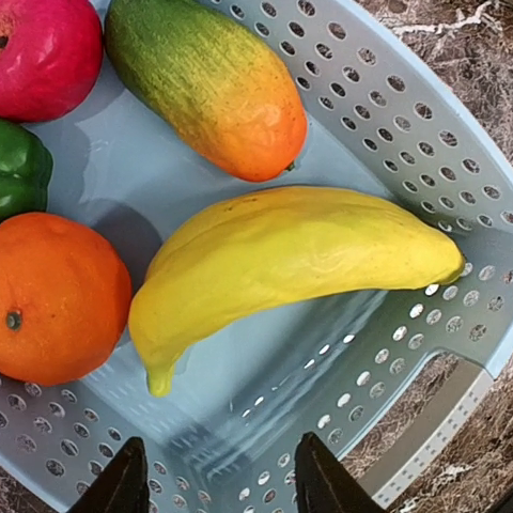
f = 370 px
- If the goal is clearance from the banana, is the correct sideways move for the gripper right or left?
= left
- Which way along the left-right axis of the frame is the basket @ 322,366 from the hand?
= right
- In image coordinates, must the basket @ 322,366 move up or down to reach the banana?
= up
